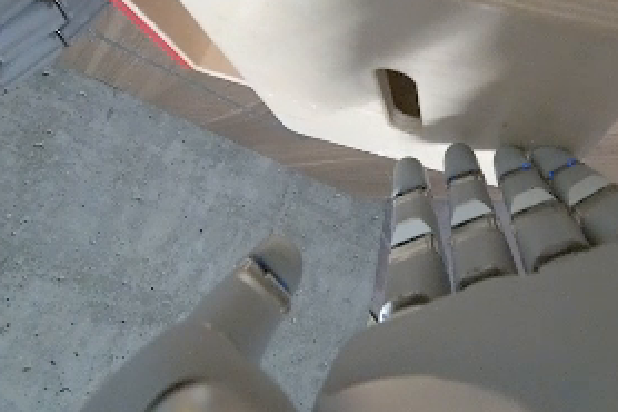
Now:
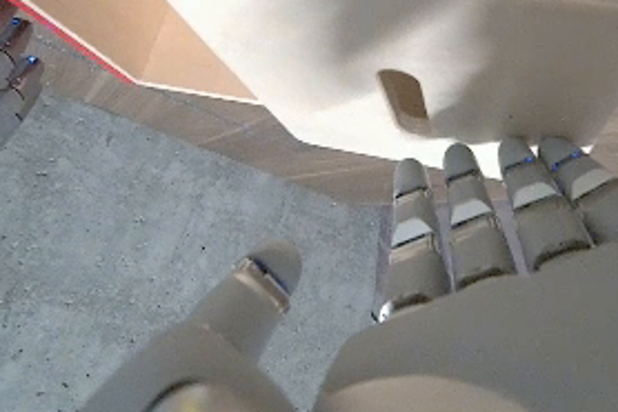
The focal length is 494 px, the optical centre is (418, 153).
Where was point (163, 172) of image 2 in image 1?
[163, 151]
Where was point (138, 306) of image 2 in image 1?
[131, 286]
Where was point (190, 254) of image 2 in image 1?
[186, 237]
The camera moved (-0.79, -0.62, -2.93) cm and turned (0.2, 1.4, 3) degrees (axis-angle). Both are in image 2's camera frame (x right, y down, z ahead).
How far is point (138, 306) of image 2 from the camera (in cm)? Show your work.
Same point in image 1: (131, 286)
Lens distortion: small, but non-square pixels can throw off triangulation
Depth by eye ≈ 75.9 cm
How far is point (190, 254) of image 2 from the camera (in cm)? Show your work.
Same point in image 1: (186, 237)
Lens distortion: small, but non-square pixels can throw off triangulation
Depth by eye ≈ 80.9 cm
